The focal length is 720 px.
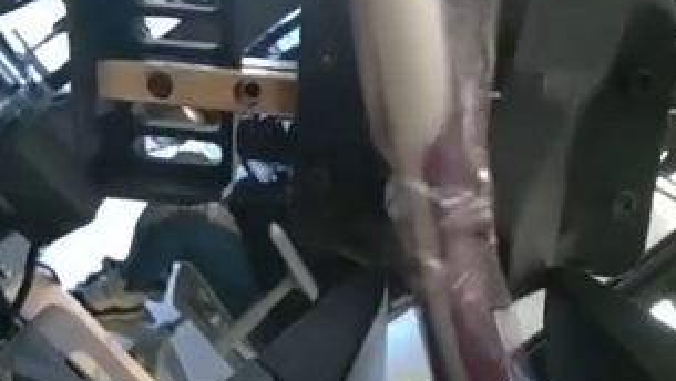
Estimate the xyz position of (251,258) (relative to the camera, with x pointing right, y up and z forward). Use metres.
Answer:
(-0.252, -0.201, 2.206)

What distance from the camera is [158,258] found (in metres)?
2.195

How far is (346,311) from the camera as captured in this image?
88 millimetres

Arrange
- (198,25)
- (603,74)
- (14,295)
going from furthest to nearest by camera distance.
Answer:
(14,295)
(198,25)
(603,74)

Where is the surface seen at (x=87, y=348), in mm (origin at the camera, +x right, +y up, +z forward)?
(-183, -117, 557)

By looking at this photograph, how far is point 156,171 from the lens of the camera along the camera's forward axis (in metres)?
0.178

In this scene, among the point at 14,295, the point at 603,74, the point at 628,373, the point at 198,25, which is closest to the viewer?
the point at 628,373

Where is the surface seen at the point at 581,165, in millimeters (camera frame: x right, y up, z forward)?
(45, 5, 129)

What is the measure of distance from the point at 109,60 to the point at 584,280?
0.386 ft

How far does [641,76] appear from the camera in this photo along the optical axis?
126 millimetres

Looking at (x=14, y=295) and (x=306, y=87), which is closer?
(x=306, y=87)

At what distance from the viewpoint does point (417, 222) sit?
0.075m

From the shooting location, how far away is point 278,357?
0.075m

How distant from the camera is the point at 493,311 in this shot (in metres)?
0.076

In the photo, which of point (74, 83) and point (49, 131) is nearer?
point (74, 83)

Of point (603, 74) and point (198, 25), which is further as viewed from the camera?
point (198, 25)

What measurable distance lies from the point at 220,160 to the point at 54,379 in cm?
41.4

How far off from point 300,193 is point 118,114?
0.177 ft

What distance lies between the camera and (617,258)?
0.139m

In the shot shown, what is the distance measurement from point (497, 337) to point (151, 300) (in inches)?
91.61

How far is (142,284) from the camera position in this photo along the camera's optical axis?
2203 mm

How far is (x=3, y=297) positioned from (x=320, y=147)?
45.1 centimetres

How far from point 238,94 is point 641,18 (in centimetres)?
8.7
